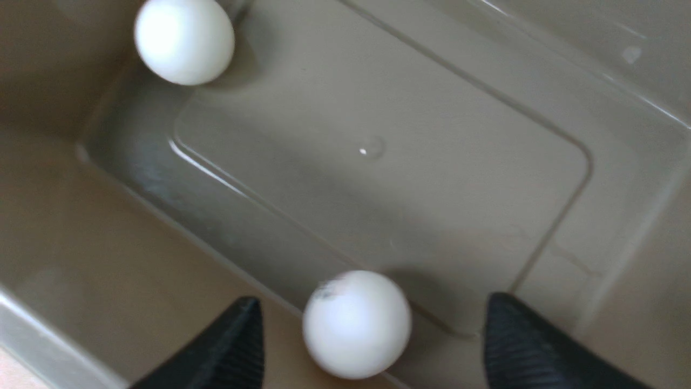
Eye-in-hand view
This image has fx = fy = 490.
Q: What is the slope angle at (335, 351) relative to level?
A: approximately 18°
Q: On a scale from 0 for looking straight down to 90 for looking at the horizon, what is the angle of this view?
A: approximately 7°
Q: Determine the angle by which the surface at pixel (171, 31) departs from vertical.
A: approximately 63°
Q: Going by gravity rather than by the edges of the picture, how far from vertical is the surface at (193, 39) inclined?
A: approximately 46°
